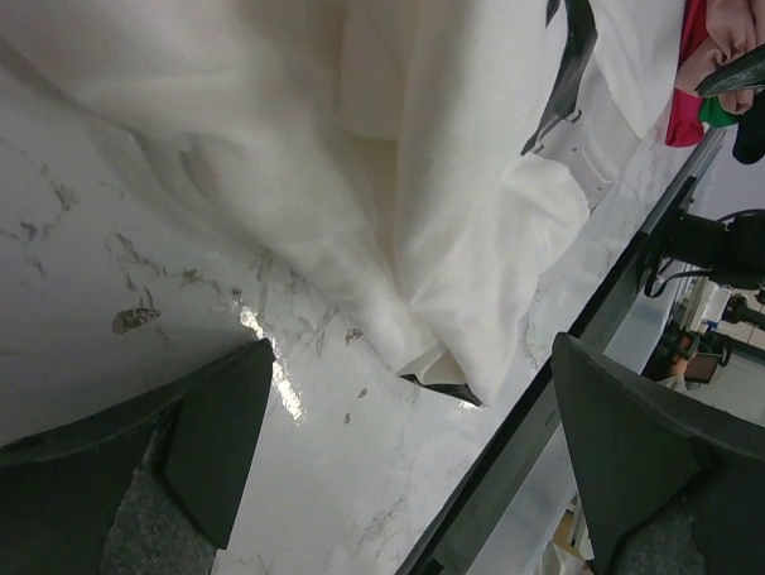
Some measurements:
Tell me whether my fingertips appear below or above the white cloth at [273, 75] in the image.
The fingertips appear below the white cloth at [273, 75] in the image.
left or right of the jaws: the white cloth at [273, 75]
From what I can see, left.
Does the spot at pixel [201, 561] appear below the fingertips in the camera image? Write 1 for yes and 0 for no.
1.
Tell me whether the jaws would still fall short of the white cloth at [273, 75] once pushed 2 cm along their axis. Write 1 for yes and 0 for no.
1
